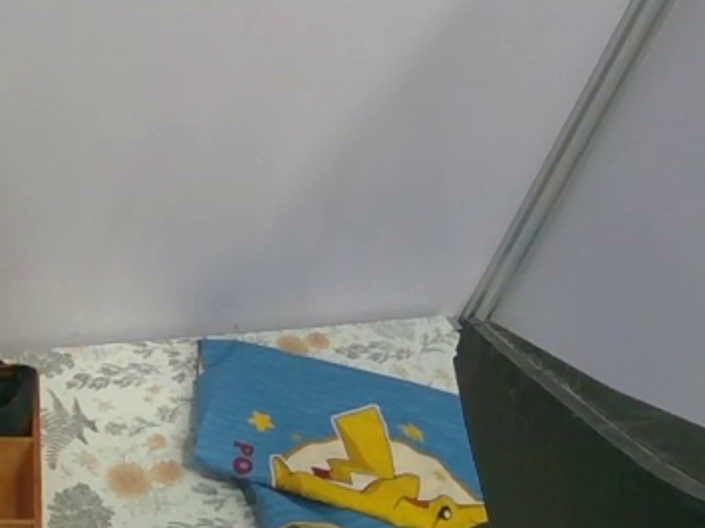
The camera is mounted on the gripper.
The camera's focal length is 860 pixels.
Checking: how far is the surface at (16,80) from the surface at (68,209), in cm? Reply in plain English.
The vector from the surface at (16,80) to the surface at (68,209) has a length of 14.7 centimetres.
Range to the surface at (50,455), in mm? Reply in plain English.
Measured from the camera, the surface at (50,455) is 771 millimetres away.
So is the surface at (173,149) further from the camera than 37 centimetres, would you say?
Yes
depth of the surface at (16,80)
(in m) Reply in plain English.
In camera coordinates, the surface at (16,80) has a depth of 0.670 metres.
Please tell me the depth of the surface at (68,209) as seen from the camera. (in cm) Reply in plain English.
The estimated depth of the surface at (68,209) from the camera is 77.7 centimetres.
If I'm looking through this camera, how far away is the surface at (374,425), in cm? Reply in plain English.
The surface at (374,425) appears at a camera distance of 94.3 centimetres.
